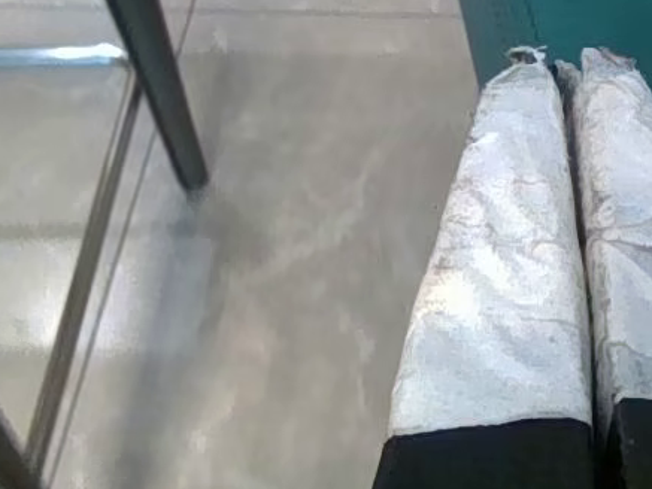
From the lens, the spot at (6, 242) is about 1010 millimeters away.
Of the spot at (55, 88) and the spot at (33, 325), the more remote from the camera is the spot at (55, 88).
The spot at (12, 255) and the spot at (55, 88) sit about 228 millimeters from each other.
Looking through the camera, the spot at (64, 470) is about 869 millimeters away.
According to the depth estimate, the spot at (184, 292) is 960 millimeters from the camera.
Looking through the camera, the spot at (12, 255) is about 1000 millimeters away.
